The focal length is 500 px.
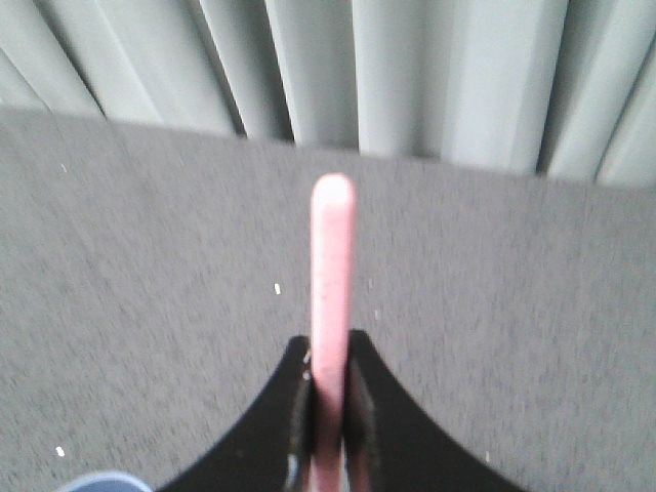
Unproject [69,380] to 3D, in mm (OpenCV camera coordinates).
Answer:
(-211, 121, 420)

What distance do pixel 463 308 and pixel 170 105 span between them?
16.61 inches

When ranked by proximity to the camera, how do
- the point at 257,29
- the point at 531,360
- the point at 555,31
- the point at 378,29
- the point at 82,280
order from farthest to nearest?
the point at 257,29 > the point at 82,280 > the point at 378,29 > the point at 555,31 > the point at 531,360

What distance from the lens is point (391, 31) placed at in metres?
0.47

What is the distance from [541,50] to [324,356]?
41.1 centimetres

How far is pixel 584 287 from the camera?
417 mm

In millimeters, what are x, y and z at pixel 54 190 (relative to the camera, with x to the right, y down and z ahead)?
(-318, -52, 599)

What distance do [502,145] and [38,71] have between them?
568mm

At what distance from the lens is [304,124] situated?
0.59 m

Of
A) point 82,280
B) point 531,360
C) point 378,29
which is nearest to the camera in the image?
point 531,360

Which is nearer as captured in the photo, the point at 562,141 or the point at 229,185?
the point at 562,141

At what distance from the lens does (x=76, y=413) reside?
40.0cm

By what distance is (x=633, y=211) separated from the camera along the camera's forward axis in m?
0.46

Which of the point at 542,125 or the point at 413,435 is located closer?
the point at 413,435

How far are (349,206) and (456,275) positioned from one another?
14.99 inches

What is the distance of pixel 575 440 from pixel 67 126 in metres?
0.68

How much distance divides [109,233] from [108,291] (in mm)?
81

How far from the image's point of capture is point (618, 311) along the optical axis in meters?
0.40

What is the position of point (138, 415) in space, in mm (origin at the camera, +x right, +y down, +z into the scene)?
(-143, 140, 392)

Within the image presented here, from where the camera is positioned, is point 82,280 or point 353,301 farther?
point 82,280

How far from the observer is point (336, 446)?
0.10 m

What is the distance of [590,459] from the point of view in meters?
0.33

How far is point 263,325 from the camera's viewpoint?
1.423 feet
